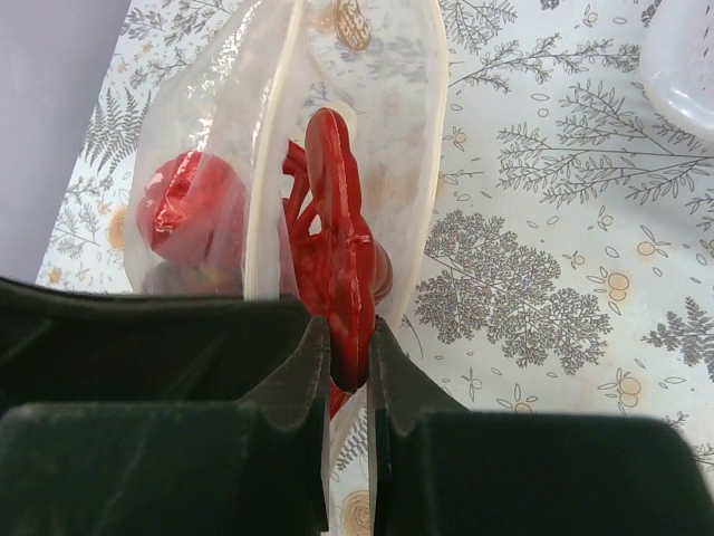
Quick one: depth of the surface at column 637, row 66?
It's 26.5 centimeters away.
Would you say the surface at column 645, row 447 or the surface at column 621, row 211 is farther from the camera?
The farther one is the surface at column 621, row 211.
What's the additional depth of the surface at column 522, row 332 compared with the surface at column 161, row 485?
24.5 centimeters farther.
